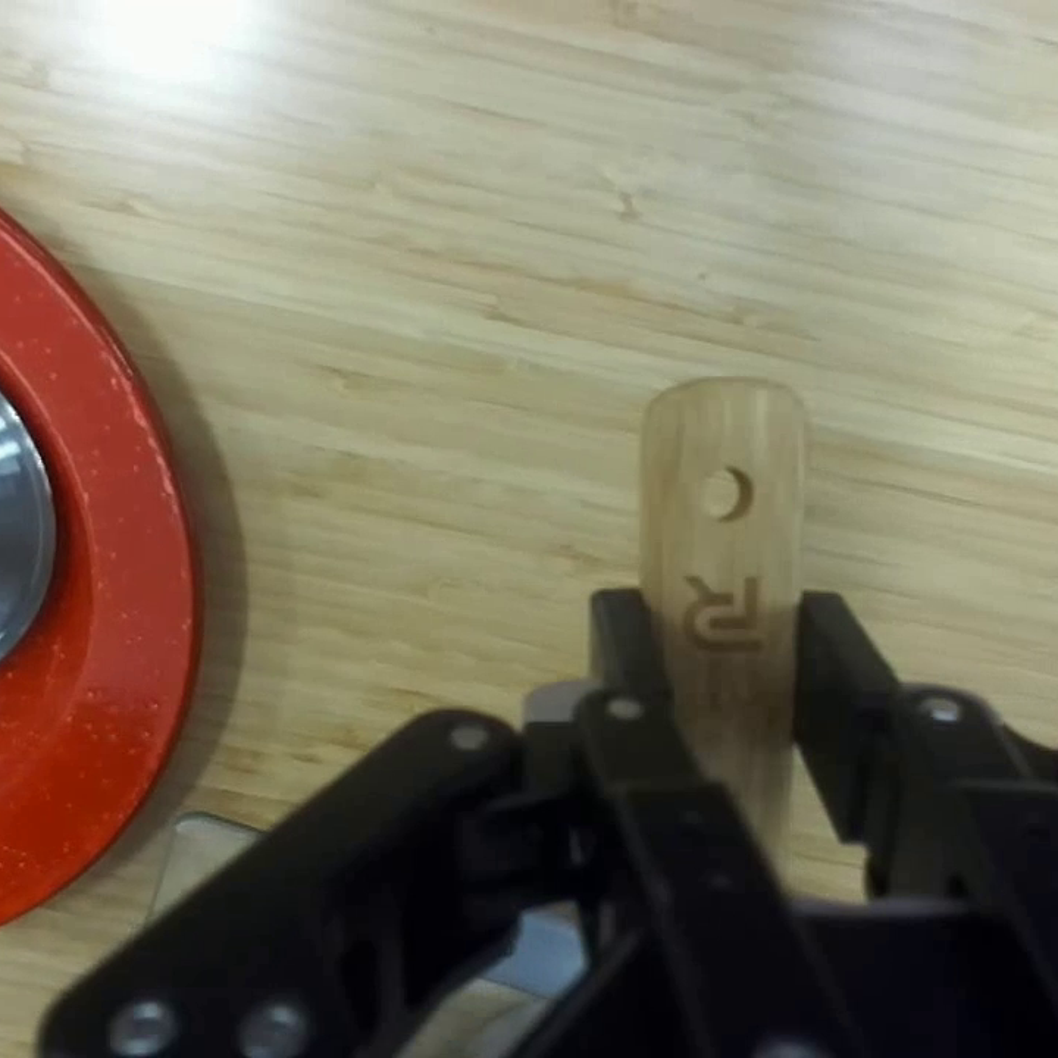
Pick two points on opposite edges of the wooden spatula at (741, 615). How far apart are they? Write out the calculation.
Actual size ≈ 2.2 cm
Opposite edges: (653, 613), (795, 617)
Size in the image = √((795 - 653)² + (617 - 613)²) = 142 px
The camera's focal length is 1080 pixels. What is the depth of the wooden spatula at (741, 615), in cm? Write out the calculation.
Distance from the camera = focal length · actual size / size in the image = 1080 · 2.2 / 142 = 16.7 cm
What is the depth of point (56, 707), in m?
0.33
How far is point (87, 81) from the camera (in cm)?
29.2
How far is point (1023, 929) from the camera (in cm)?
8.5
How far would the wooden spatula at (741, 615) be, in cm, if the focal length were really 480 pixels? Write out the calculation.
Distance from the camera = focal length · actual size / size in the image = 480 · 2.2 / 142 = 7.4 cm
